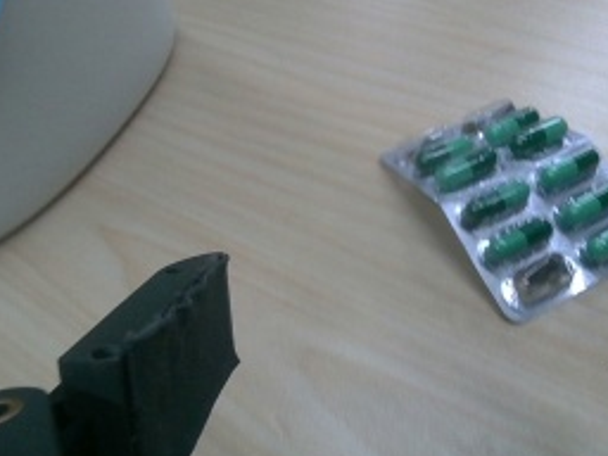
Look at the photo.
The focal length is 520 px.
Relative to the camera, the blister pack at pixel x=523, y=207 sits at a depth of 0.14m.
The camera is separated from the spot at x=127, y=153 by 0.21m.
The spot at x=3, y=381 appears at a camera distance of 0.15m.
The spot at x=105, y=445 lies at a distance from the spot at x=127, y=153 of about 0.16m.
Between the blister pack at pixel x=523, y=207 and the spot at x=445, y=167, the distance is 0.03m.
